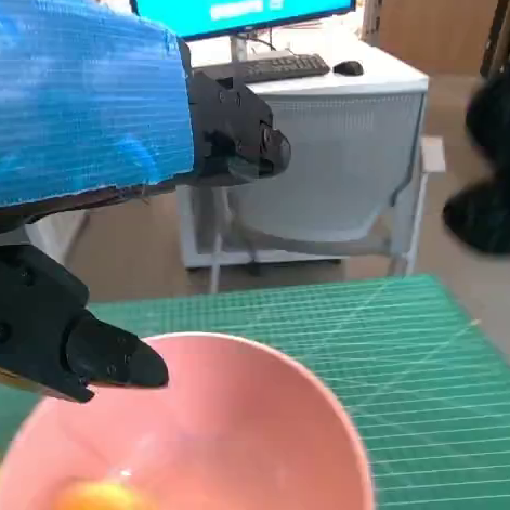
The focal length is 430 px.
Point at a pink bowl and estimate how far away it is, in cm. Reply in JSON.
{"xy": [204, 423], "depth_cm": 31.8}
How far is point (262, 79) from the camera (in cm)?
103.3
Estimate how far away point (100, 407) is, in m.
0.288
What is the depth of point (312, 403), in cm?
27.0
